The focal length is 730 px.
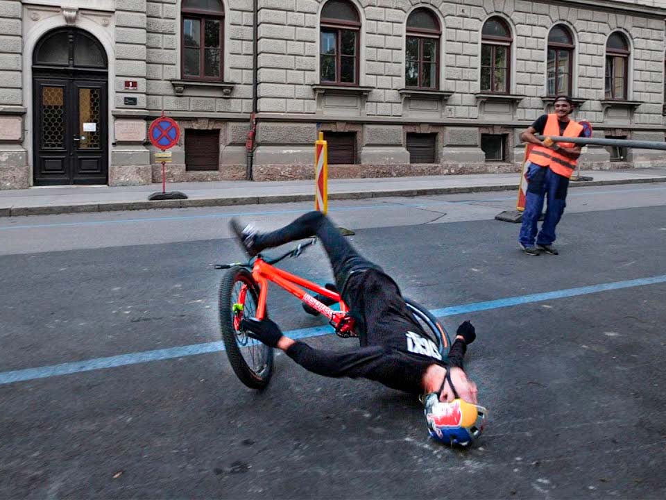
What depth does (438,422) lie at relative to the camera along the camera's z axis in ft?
10.0

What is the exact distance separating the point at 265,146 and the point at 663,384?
649 inches

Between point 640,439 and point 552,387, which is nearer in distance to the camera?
point 640,439

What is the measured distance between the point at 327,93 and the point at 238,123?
2661 mm

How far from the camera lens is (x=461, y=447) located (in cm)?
310

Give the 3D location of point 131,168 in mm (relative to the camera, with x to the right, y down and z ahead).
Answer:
(-4989, -2018, 17984)

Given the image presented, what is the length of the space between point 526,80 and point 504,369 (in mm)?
21300

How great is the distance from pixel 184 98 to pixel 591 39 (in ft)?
47.6

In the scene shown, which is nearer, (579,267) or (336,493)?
(336,493)

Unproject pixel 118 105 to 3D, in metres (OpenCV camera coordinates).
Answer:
(-5.31, -3.58, 17.97)

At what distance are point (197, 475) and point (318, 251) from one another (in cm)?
524

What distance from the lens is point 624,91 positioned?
26390mm

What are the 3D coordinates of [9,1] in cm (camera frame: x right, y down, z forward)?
(-751, -577, 1686)

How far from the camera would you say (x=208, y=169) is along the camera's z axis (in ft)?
64.8

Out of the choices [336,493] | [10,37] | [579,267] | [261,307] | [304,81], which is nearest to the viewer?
[336,493]

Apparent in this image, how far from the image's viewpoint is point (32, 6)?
676 inches

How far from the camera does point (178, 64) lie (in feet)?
62.3

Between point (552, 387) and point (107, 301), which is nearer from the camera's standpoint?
point (552, 387)

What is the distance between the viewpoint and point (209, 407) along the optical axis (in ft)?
11.7

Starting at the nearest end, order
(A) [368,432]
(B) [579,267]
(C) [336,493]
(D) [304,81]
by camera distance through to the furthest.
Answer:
(C) [336,493] → (A) [368,432] → (B) [579,267] → (D) [304,81]

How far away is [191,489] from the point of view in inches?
109

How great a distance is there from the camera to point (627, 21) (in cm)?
2587

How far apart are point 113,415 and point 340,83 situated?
18.1 metres
